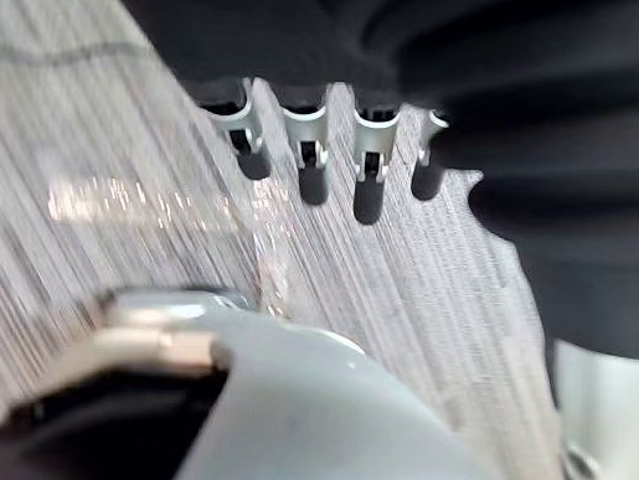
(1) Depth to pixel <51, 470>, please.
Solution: ~179 mm
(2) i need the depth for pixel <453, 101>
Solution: ~59 mm
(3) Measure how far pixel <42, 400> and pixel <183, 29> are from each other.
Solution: ~245 mm
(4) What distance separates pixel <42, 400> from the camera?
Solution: ~232 mm
